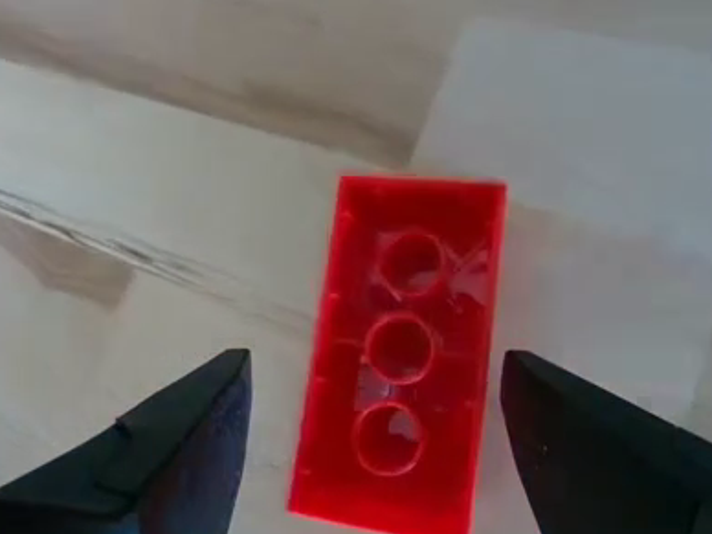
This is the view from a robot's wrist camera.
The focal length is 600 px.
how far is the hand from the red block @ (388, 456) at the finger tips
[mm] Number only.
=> 14
